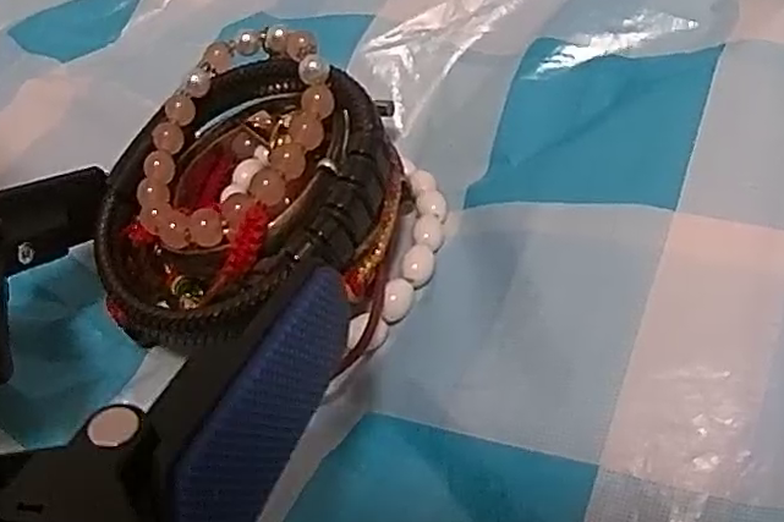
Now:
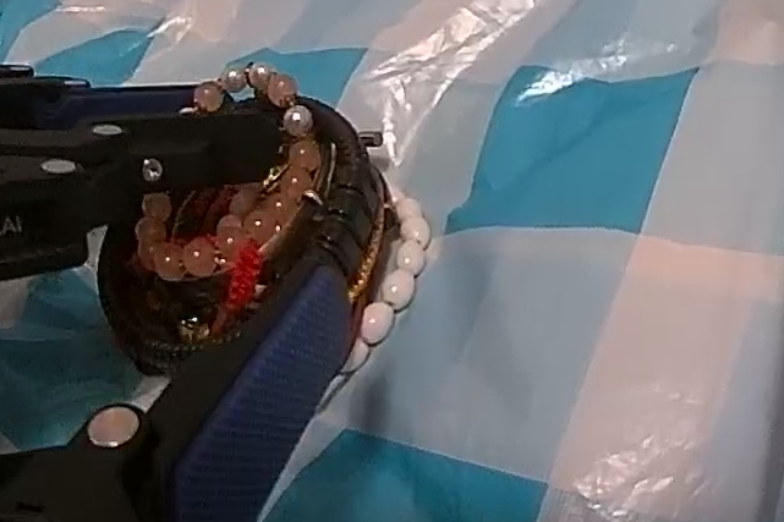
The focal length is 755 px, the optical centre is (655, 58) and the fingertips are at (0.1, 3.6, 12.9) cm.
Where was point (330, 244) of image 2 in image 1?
[340, 213]
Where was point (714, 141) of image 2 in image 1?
[743, 120]
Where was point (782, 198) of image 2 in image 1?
out of view
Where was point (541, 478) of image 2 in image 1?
[591, 460]
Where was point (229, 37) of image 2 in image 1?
[221, 0]
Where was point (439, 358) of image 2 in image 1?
[467, 338]
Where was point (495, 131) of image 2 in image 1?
[513, 104]
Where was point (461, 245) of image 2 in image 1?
[483, 220]
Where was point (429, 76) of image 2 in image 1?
[439, 46]
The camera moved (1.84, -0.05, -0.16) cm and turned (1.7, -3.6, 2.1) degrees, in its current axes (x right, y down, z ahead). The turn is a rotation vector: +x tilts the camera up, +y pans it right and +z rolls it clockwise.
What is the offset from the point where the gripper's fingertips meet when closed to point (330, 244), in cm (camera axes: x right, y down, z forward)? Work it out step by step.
Match in image 1: (340, 213)
Lens distortion: too large to triangulate
Depth ~ 15.1 cm
Right of the camera ~ -7.1 cm
Down from the camera ~ 4.1 cm
From the fingertips = (right, down, depth) - fingertips = (-7.1, 4.1, 15.1) - (0.1, 3.6, 12.9) = (-7.2, 0.5, 2.2) cm
Between the fingers? no
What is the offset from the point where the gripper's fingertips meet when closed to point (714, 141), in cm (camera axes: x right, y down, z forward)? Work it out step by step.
Match in image 1: (743, 120)
Lens distortion: small
With the camera's turn undone = (743, 120) rotated by (-1.7, 3.6, -2.1) degrees = (794, 139)
Shift in x = 794 - 714 = 80 px
Pixels from centre = 794 - 655 = 139 px
Depth = (focal length * move right - pixels from centre * move ahead) / shift = (755 * 1.84 - 139 * (-0.16)) / 80 = (1389.2 - (-22.24)) / 80 = 1411.44 / 80 = 17.6 cm
Right of the camera = (x - centre x) * depth / focal length = (714 - 655) * 17.6 / 755 = 1.4 cm
Down from the camera = (y - centre y) * depth / focal length = (141 - 58) * 17.6 / 755 = 1.9 cm
From the fingertips = (right, down, depth) - fingertips = (1.4, 1.9, 17.6) - (0.1, 3.6, 12.9) = (1.3, -1.7, 4.7) cm
Between the fingers? no
